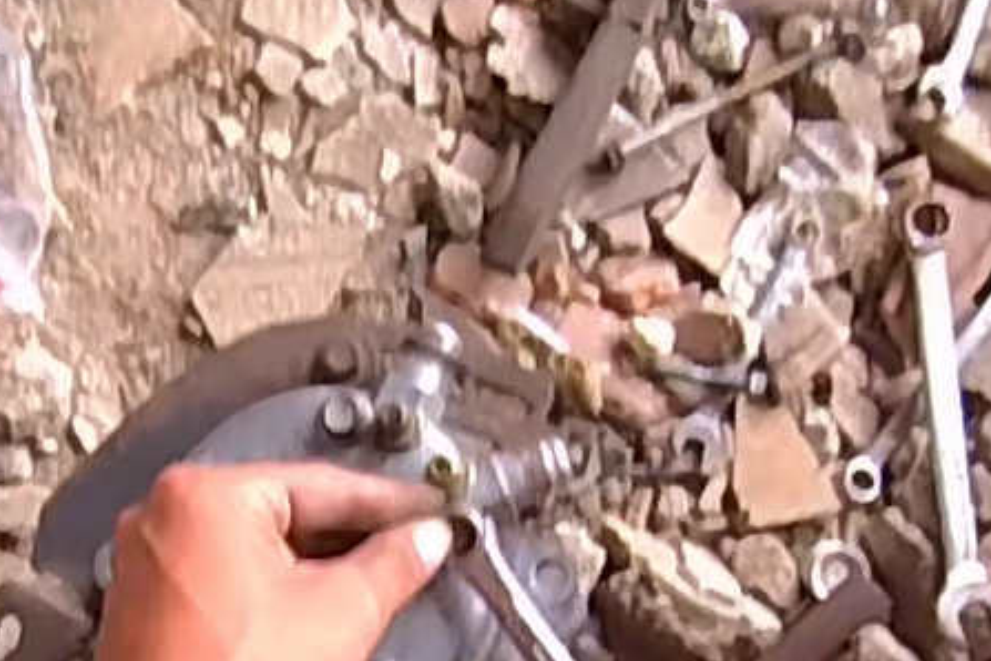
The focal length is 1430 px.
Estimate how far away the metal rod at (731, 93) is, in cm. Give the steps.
Endpoints: (602, 159), (862, 37)
Physical size ≈ 13.5 cm
Apparent size = √((862 - 602)² + (159 - 37)²) = 287 px
Distance from the camera = focal length × physical size / apparent size = 1430 × 13.5 / 287 = 67.3 cm
